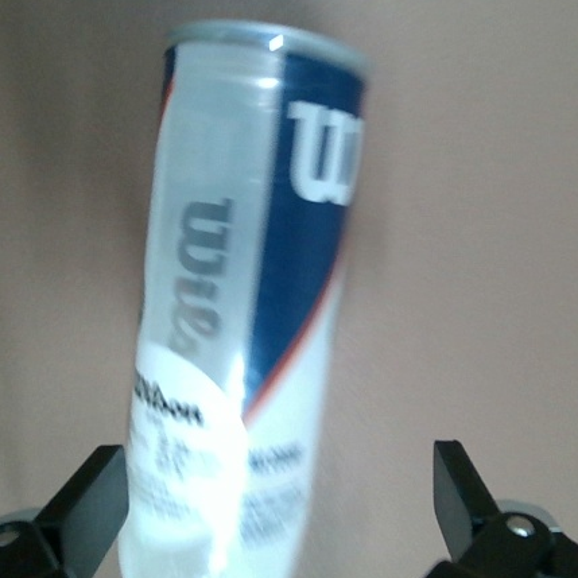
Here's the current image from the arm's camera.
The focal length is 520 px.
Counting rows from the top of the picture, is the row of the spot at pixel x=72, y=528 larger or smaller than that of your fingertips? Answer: larger
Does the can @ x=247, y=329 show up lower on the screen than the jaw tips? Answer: no
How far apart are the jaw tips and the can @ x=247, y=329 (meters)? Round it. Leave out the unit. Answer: 0.04
